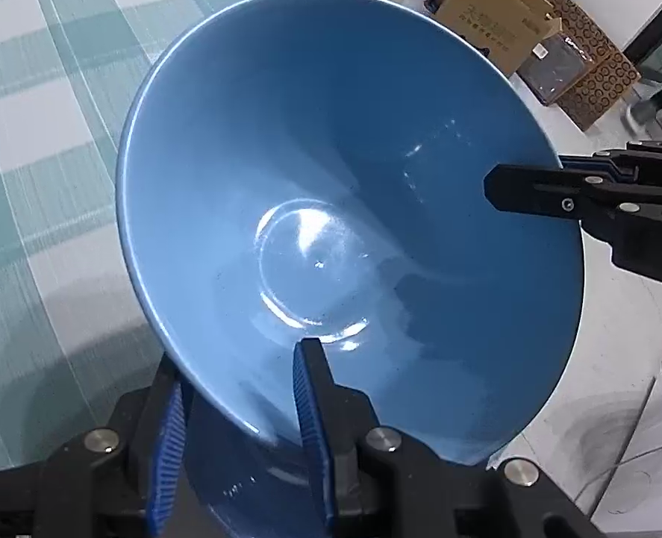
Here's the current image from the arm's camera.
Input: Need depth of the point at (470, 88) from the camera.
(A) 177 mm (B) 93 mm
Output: A
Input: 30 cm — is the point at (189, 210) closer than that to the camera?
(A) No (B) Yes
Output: B
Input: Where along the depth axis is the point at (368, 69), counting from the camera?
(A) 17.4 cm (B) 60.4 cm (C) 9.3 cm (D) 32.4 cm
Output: A
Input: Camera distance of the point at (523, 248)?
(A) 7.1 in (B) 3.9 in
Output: A
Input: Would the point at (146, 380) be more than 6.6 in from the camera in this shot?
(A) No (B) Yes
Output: B
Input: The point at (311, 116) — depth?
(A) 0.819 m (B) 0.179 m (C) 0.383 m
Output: B
